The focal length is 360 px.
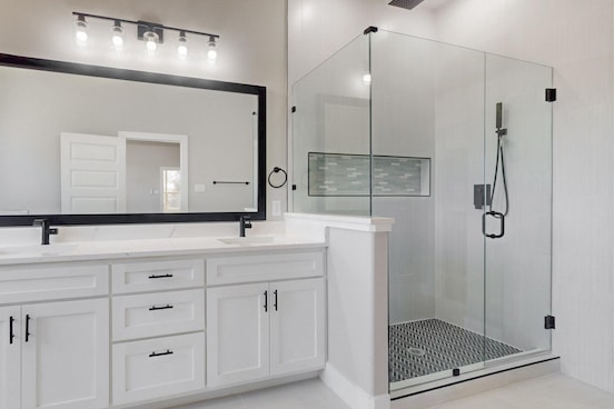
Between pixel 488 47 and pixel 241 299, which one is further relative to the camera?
pixel 488 47

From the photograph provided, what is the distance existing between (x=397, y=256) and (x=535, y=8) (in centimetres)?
204

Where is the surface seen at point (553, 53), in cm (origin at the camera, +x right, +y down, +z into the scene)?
(167, -102, 251)

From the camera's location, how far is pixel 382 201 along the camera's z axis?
8.99 feet

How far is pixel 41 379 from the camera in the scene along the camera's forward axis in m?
1.68

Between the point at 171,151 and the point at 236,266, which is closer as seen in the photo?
the point at 236,266

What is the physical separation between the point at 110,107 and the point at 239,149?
0.89m

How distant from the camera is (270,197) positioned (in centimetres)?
277

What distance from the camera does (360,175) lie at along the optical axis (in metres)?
2.22

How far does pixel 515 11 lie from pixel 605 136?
121 centimetres

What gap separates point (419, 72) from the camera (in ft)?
9.50

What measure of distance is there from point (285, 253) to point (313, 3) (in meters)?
2.07

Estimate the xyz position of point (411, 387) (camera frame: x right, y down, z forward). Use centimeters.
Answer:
(58, 103, 208)

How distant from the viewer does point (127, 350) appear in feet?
5.98

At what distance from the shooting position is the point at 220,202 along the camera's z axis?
8.60 ft

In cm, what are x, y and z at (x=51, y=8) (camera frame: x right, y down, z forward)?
(-157, -121, 217)

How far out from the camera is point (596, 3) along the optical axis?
7.34ft

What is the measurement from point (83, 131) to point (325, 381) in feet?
7.16

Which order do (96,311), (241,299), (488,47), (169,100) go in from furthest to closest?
(488,47), (169,100), (241,299), (96,311)

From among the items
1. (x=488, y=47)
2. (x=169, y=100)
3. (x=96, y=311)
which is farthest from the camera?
(x=488, y=47)

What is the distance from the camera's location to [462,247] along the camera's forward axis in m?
3.00

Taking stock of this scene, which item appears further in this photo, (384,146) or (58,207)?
(384,146)

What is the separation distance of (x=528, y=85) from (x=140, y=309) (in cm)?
287
